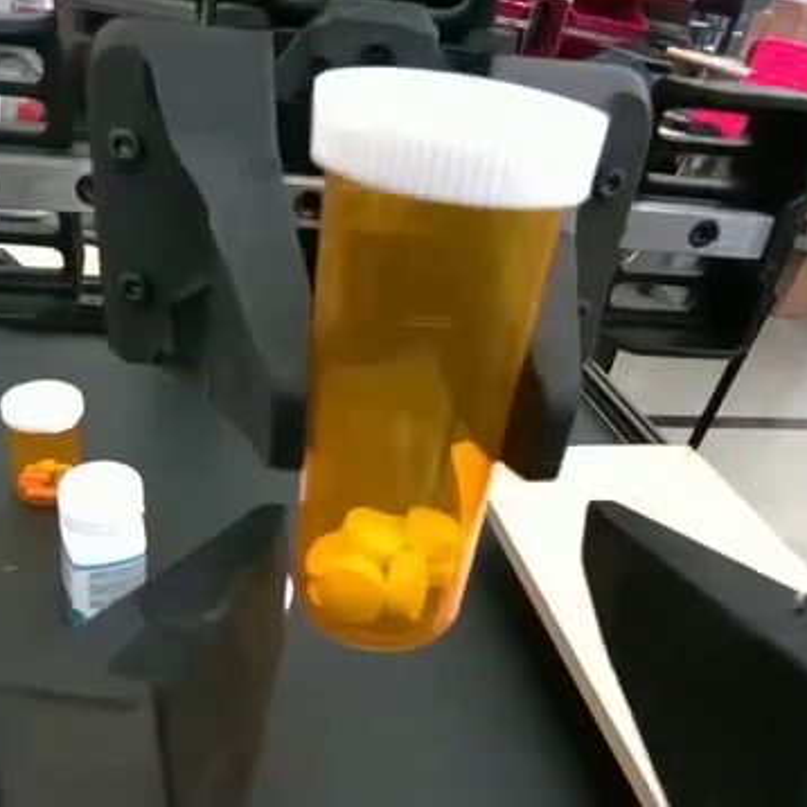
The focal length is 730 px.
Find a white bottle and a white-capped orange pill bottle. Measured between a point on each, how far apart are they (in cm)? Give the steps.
White bottle: pixel (102, 488), depth ~ 35.6 cm
White-capped orange pill bottle: pixel (458, 154), depth ~ 6.1 cm
Difference across the image ~ 14.9 cm
Depth difference = 35.6 - 6.1 = 29.5 cm
Total distance = sqrt(difference across the image**2 + depth difference**2) = sqrt(14.9**2 + 29.5**2) = 33.0 cm
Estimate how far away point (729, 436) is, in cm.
239.2
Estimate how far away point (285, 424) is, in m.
0.07
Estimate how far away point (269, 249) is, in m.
0.09
